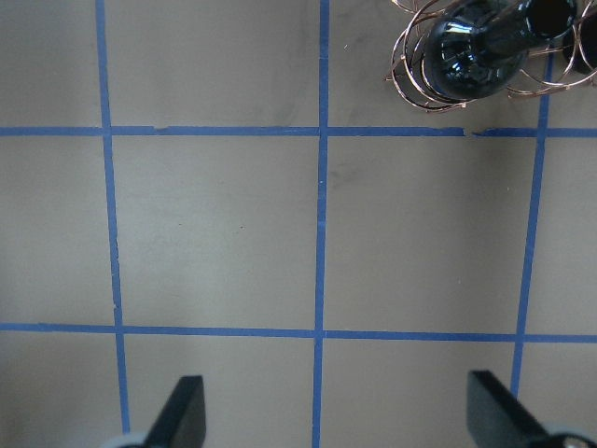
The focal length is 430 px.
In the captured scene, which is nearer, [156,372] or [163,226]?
[163,226]

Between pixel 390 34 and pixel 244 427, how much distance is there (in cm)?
49.8

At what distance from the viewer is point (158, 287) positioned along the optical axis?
518mm

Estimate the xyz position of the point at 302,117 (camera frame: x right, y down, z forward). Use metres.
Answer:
(-0.002, -0.115, 0.476)

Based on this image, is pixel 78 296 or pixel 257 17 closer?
pixel 257 17

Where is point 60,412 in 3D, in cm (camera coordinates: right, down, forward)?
(-31.6, 24.7, 55.5)

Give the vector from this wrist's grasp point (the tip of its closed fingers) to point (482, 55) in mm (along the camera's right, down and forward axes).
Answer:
(104, -167, 118)

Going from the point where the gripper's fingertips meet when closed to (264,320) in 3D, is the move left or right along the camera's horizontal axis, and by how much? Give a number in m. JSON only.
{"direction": "left", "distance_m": 0.059}

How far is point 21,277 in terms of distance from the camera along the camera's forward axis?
1.715 feet

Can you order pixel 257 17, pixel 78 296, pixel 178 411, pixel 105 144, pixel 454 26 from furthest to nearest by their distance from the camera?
1. pixel 78 296
2. pixel 105 144
3. pixel 257 17
4. pixel 454 26
5. pixel 178 411

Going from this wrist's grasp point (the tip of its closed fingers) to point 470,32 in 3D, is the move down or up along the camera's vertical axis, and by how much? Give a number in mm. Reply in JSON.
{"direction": "up", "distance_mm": 186}

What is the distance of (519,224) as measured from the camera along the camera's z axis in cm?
48.8

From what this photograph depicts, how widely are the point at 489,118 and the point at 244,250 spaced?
31.0cm

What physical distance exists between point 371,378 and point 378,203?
21.7cm

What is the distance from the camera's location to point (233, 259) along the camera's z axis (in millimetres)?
508

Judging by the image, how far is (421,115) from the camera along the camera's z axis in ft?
1.544

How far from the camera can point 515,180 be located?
18.86 inches

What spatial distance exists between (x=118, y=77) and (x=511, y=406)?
490mm

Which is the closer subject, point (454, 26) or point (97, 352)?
point (454, 26)

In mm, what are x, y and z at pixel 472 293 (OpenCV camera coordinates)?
(197, 84, 504)

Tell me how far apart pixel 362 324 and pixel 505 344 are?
0.172 metres

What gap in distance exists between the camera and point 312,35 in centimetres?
46.0

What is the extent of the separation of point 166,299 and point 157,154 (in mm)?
173

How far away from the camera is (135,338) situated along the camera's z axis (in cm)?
53.2

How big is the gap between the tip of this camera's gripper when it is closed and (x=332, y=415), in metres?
0.423

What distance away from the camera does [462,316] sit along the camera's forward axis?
20.08 inches

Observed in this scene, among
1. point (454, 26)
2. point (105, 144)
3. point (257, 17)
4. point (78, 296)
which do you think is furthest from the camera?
point (78, 296)
